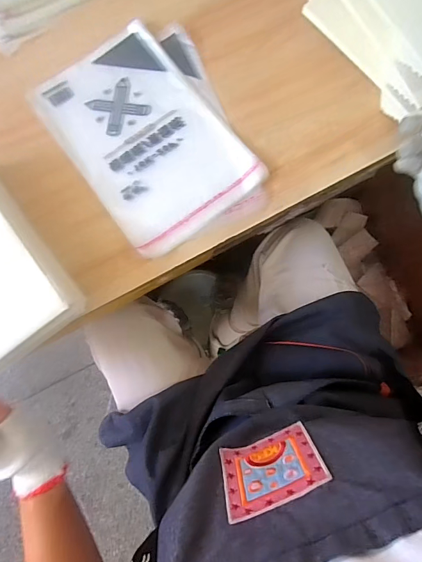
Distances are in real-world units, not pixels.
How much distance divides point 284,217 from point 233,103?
0.604ft

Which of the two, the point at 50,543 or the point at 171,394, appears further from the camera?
the point at 171,394

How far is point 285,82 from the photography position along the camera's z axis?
0.548 m

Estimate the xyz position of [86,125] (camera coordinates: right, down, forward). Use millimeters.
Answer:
(-182, -227, 533)

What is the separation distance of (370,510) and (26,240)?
1.398ft

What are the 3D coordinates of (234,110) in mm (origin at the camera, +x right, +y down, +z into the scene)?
(34, -252, 549)

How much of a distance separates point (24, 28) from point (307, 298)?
1.967 feet

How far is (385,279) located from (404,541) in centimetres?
110.7

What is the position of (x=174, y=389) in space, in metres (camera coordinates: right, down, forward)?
(-0.052, 0.155, 0.514)

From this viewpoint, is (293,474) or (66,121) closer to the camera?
(293,474)

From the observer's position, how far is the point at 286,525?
239 millimetres

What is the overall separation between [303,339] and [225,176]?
0.851ft

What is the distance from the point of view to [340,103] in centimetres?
54.0

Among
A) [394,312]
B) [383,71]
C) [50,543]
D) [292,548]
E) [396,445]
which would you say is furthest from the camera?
[394,312]

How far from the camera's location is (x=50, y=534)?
352 millimetres

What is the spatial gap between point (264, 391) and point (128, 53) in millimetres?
523

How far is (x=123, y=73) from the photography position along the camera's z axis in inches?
21.65

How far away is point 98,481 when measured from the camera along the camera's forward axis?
119.8cm

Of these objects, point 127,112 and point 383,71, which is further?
point 127,112

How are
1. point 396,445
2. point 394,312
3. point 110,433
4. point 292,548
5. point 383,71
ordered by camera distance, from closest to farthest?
point 292,548 → point 396,445 → point 383,71 → point 110,433 → point 394,312

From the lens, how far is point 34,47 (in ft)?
1.852

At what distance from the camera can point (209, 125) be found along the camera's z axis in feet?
1.742

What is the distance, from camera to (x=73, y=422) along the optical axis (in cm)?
123.5
